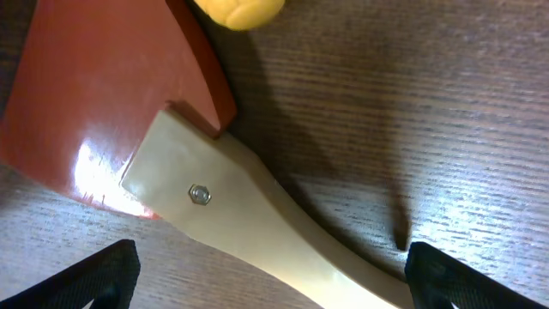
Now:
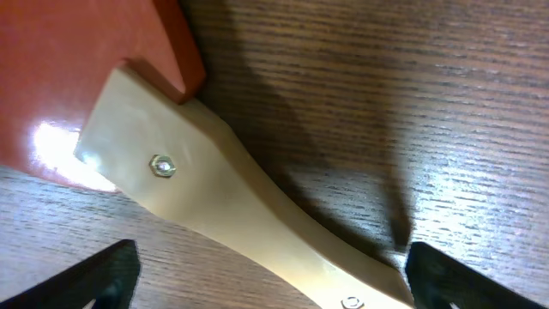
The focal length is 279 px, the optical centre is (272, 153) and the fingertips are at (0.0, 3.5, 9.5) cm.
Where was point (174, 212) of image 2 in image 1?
[208, 237]
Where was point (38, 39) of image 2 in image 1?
[95, 86]
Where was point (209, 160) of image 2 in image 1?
[242, 187]
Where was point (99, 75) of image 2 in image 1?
[145, 115]
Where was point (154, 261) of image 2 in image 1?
[182, 281]
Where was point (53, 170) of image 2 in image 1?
[102, 198]
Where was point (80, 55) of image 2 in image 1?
[130, 98]
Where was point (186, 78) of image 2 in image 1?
[221, 117]
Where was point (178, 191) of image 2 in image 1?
[214, 216]
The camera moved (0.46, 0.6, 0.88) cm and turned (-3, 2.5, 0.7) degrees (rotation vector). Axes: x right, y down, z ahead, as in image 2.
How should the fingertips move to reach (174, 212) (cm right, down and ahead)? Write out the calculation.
Same point in image 1: (208, 237)
Lens distortion: small
Without the rotation = (208, 237) rotated by (3, -2.5, -0.7) degrees = (197, 223)
Disparity in x = 197 − 174 = 23 px
Pixels from centre = 197 − 272 = -75 px
Depth = (focal length × move right − pixels from centre × move ahead) ÷ disparity = (279 × 0.46 − (-75) × 0.88) ÷ 23 = (128.34 − (-66)) ÷ 23 = 194.34 ÷ 23 = 8.4 cm
Right of the camera = (x − centre x) × depth ÷ focal length = (174 − 272) × 8.4 ÷ 279 = -3.0 cm
Down from the camera = (y − centre y) × depth ÷ focal length = (212 − 153) × 8.4 ÷ 279 = 1.8 cm
From the fingertips = (right, down, depth) − fingertips = (-3.0, 1.8, 8.4) − (0.0, 3.5, 9.5) = (-3.0, -1.7, -1.1) cm
Is that point where the fingertips would close? no
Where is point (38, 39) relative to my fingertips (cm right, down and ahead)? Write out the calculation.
Same point in image 1: (95, 86)
Lens distortion: small
Without the rotation = (95, 86) rotated by (3, -2.5, -0.7) degrees = (74, 70)
Disparity in x = 74 − 38 = 36 px
Pixels from centre = 74 − 272 = -198 px
Depth = (focal length × move right − pixels from centre × move ahead) ÷ disparity = (279 × 0.46 − (-198) × 0.88) ÷ 36 = (128.34 − (-174.24)) ÷ 36 = 302.58 ÷ 36 = 8.4 cm
Right of the camera = (x − centre x) × depth ÷ focal length = (38 − 272) × 8.4 ÷ 279 = -7.0 cm
Down from the camera = (y − centre y) × depth ÷ focal length = (39 − 153) × 8.4 ÷ 279 = -3.4 cm
From the fingertips = (right, down, depth) − fingertips = (-7.0, -3.4, 8.4) − (0.0, 3.5, 9.5) = (-7.0, -6.9, -1.1) cm
Is that point where the fingertips would close? no
